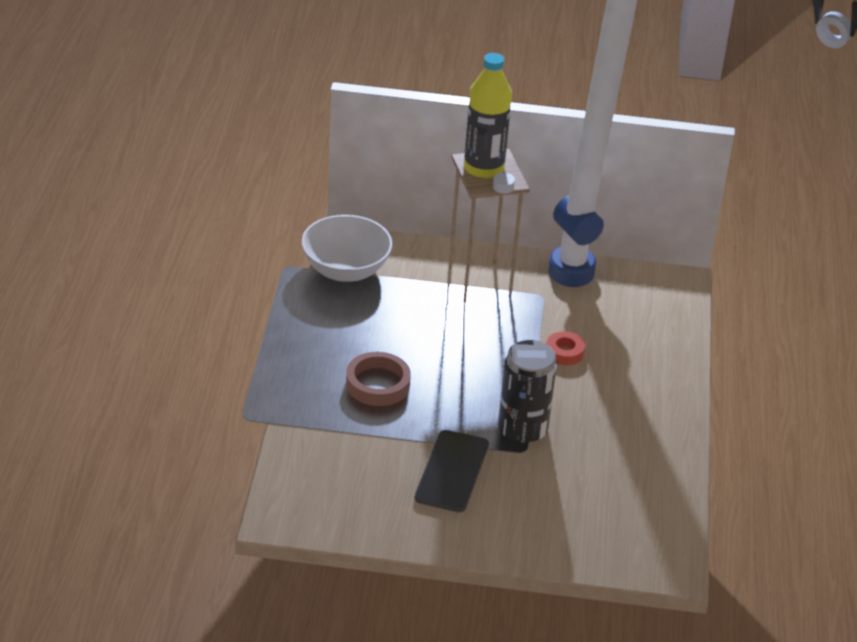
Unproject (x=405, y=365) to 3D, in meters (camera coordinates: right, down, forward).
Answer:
(-0.035, 0.068, 3.072)

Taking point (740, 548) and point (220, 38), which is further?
point (220, 38)

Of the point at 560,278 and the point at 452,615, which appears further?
the point at 452,615

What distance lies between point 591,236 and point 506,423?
0.418 meters

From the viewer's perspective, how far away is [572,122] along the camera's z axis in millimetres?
3375

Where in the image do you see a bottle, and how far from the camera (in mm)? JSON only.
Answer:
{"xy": [488, 120], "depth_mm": 3056}

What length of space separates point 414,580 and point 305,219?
1165mm

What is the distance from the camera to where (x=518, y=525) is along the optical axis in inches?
112.34

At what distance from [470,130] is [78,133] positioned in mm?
2034

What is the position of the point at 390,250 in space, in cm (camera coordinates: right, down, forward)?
(-6.2, -11.6, 324.6)

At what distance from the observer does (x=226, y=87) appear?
16.689 ft

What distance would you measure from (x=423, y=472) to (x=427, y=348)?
0.290 metres

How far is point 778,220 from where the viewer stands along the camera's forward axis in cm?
478.0

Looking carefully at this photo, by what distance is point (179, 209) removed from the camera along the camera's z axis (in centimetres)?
467.6

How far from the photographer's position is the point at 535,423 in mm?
2958

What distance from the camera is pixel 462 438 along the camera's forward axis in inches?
117.11

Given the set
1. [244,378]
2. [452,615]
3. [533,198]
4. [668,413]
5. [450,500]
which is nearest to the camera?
[450,500]

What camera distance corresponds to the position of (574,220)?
10.529 ft
